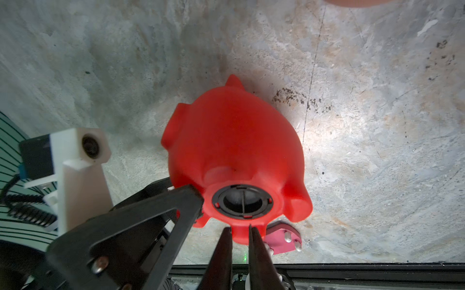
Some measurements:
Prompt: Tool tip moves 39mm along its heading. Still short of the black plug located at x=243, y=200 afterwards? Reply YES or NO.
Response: NO.

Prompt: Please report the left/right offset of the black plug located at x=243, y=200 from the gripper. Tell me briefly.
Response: It comes to 4mm right.

